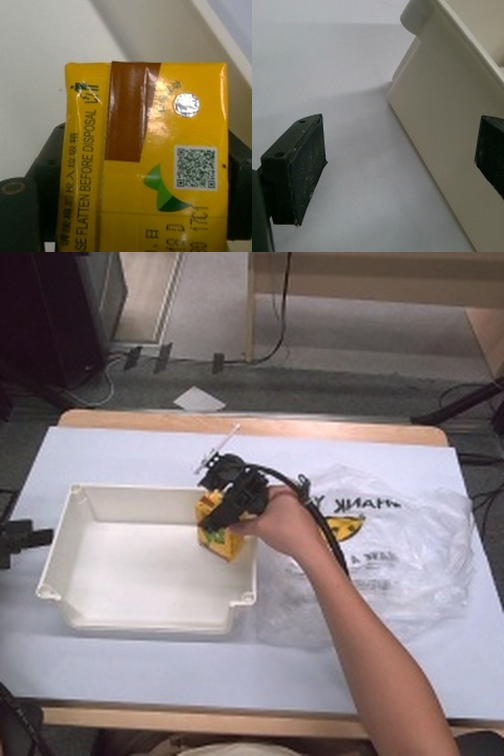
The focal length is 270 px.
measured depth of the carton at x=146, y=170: 2.9 in
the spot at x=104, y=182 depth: 2.8 in
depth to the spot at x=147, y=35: 7.2 in
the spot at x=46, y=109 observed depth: 6.9 in
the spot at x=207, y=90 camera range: 3.0 in
